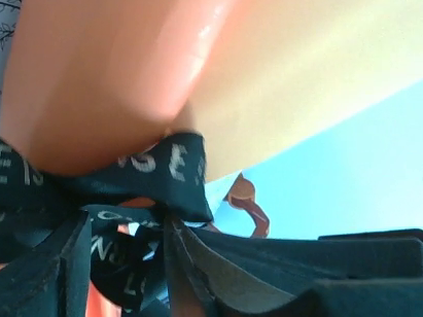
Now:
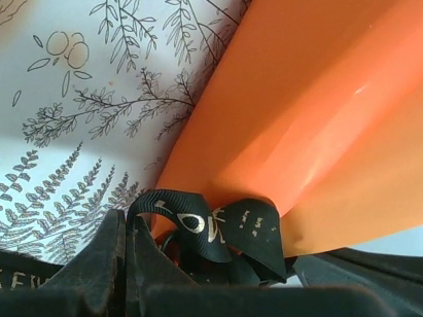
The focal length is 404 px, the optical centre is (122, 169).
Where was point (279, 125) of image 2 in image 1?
[109, 10]
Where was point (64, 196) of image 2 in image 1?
out of view
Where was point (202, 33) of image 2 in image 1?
out of view
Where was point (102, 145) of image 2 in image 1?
out of view
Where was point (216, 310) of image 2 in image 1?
on the gripper
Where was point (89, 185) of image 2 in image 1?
out of view
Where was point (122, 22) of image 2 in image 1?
out of view
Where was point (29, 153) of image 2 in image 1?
out of view
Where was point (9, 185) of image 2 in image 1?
out of view
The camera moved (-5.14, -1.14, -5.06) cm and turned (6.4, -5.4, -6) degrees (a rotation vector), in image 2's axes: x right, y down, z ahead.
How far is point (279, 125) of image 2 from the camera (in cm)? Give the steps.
Match in image 1: (109, 10)
Lens distortion: small
With the camera's turn undone = (109, 10) rotated by (-6.4, 5.4, 6) degrees = (161, 61)
Shift in x = 161 − 279 = -118 px
Pixels from centre = 161 − 122 = 39 px
Depth = (focal length × move right − pixels from centre × move ahead) ÷ shift = (404 × (-5.14) − 39 × (-5.06)) ÷ (-118) = (-2076.56 − (-197.34)) ÷ (-118) = -1879.22 ÷ (-118) = 15.9 cm
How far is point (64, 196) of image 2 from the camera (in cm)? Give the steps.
Match in image 1: out of view, so can't triangulate
Estimated depth ≈ 17.9 cm
